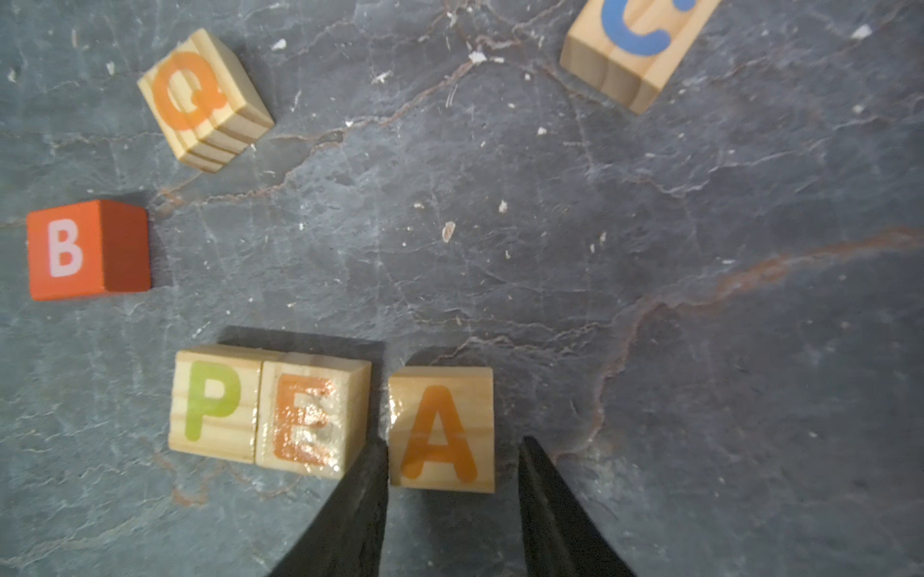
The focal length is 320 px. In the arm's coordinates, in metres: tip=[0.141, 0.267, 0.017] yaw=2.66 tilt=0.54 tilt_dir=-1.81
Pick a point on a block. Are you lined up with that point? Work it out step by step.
Block: at (441, 399)
Going straight down, the gripper lands at: (456, 464)
Offset right in the image ≈ -0.004 m
Offset up in the image ≈ 0.019 m
Image right, in the arm's axes = (cos(yaw), sin(yaw)) = (cos(2.66), sin(2.66)) = (-0.886, 0.463)
Image up, in the arm's axes = (-sin(yaw), cos(yaw)) = (-0.463, -0.886)
Move = offset right * image right + offset up * image up = -0.004 * (-0.886, 0.463) + 0.019 * (-0.463, -0.886) = (-0.005, -0.019) m
Target = tip + move = (0.141, 0.267) + (-0.005, -0.019) = (0.136, 0.248) m
Distance to move = sqrt((-0.005)^2 + (-0.019)^2) = 0.01965 m
Lined up (within 0.02 m)? 0.01965 < 0.02, so yes
